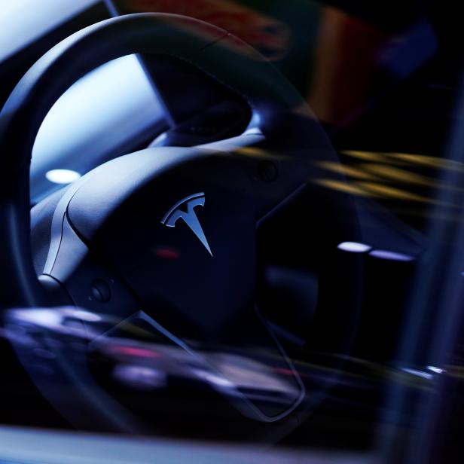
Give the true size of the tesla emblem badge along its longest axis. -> 2.0 inches
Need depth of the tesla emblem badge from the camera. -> 33.4 inches
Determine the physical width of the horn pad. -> 6.9 inches
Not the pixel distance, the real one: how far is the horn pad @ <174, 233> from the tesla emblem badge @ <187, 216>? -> 0.8 inches
